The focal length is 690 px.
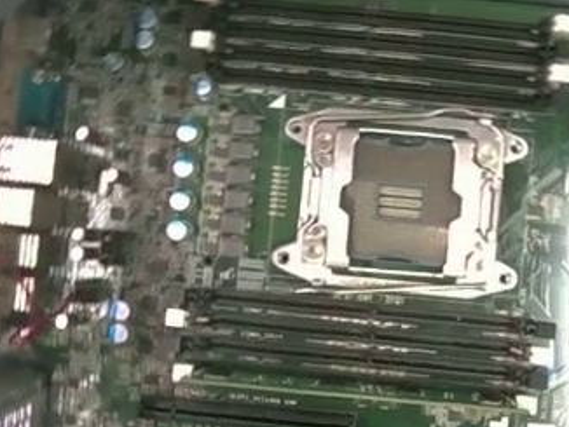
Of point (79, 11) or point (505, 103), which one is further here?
point (79, 11)

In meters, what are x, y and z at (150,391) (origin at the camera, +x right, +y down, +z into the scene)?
(-0.057, 0.077, 0.303)

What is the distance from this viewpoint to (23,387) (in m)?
0.291

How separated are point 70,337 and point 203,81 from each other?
12.6cm

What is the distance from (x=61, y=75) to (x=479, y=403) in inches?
9.13

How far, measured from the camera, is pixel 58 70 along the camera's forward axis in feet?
1.036

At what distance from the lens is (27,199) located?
285 mm

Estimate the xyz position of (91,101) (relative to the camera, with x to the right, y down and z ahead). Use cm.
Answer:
(-8.4, -4.9, 31.4)

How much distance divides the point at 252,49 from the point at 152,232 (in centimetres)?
9.1

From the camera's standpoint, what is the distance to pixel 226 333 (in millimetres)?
299

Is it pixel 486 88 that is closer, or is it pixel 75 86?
pixel 486 88

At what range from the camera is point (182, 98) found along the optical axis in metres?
0.309

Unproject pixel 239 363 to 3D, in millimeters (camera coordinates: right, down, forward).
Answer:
(-19, 65, 298)

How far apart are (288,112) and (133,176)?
0.074 m

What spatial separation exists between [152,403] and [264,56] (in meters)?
0.156

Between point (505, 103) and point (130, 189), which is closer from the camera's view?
point (505, 103)

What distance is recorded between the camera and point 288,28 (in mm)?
301

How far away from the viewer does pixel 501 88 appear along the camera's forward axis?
0.291m

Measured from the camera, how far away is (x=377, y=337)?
0.290 meters

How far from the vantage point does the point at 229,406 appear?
11.53 inches

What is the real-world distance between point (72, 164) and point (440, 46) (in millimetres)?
166
